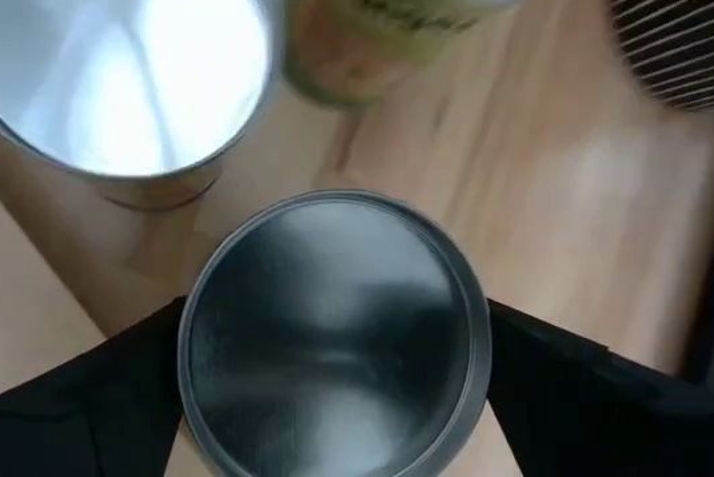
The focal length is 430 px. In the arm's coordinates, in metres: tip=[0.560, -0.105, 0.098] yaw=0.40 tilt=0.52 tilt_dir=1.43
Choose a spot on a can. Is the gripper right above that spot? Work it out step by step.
Can: at (335, 332)
Where the gripper would land: (338, 313)
Offset right in the image ≈ -0.007 m
Offset up in the image ≈ -0.002 m
Image right, in the arm's axes = (cos(yaw), sin(yaw)) = (cos(0.40), sin(0.40)) = (0.921, 0.389)
Image up, in the arm's axes = (-sin(yaw), cos(yaw)) = (-0.389, 0.921)
Move = offset right · image right + offset up · image up = -0.007 · (0.921, 0.389) + (-0.002) · (-0.389, 0.921) = (-0.006, -0.005) m
New position = tip + move = (0.560, -0.105) + (-0.006, -0.005) = (0.554, -0.110) m
Distance to move = √((-0.006)² + (-0.005)²) = 0.008 m
Lined up (within 0.02 m)? 0.008 < 0.02, so yes
